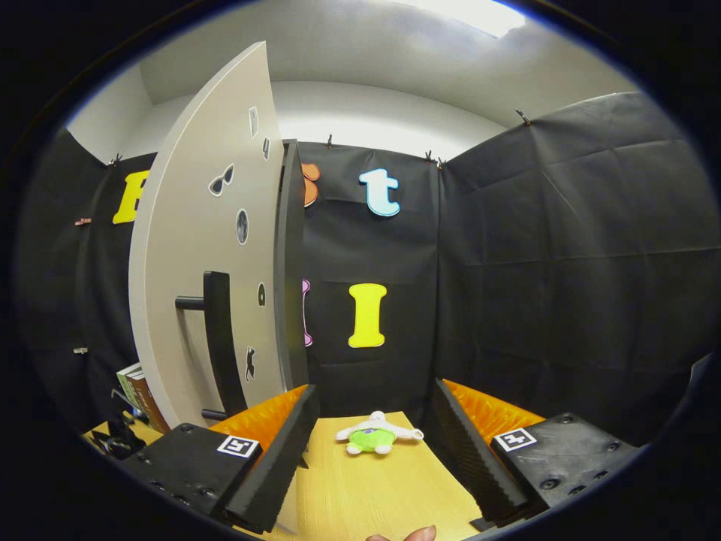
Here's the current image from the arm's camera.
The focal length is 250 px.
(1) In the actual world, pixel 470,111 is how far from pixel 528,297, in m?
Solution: About 1.48 m.
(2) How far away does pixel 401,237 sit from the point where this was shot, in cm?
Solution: About 97 cm.
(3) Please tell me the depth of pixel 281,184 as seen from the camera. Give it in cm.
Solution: About 41 cm.
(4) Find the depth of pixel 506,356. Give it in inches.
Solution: About 25 in.
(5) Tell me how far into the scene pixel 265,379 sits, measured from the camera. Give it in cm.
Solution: About 28 cm.
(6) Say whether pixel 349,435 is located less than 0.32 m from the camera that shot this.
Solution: No.
